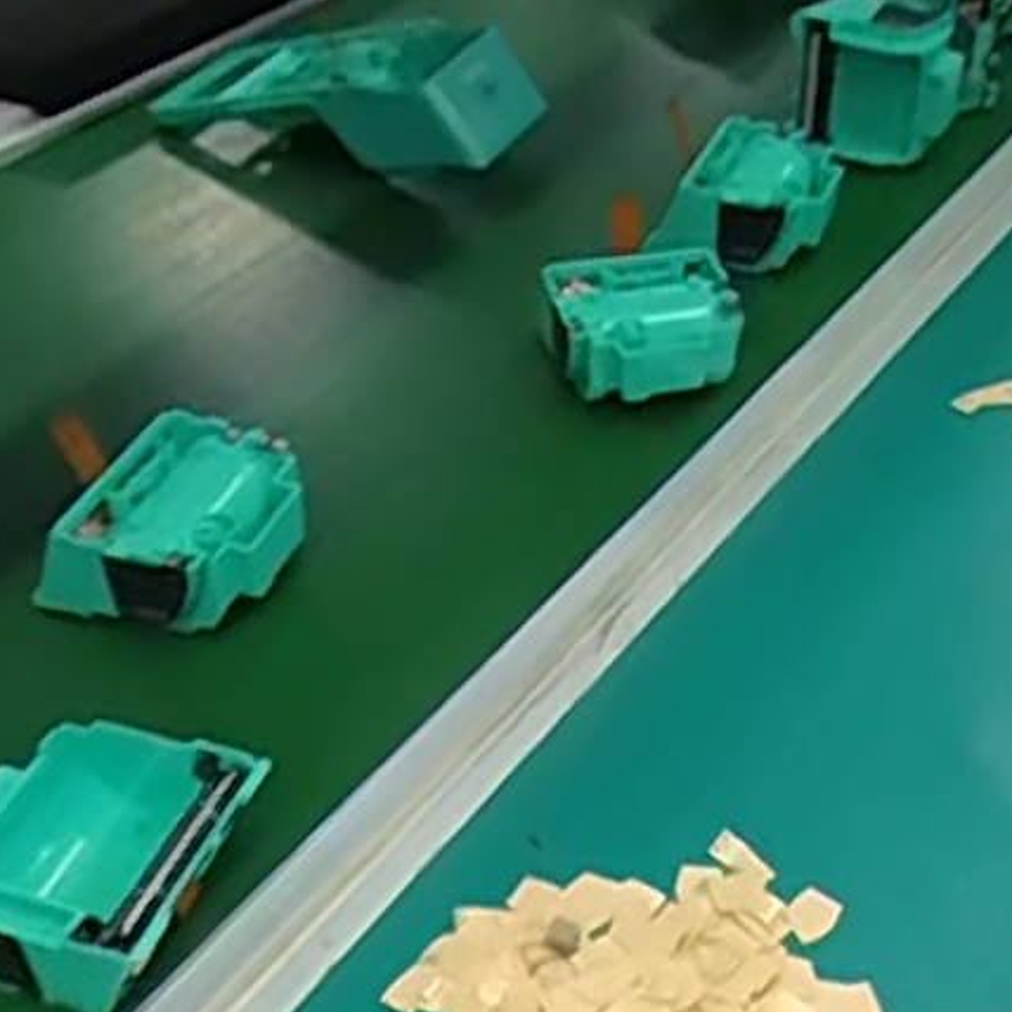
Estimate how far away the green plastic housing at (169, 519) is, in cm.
53.4
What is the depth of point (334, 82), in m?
0.75
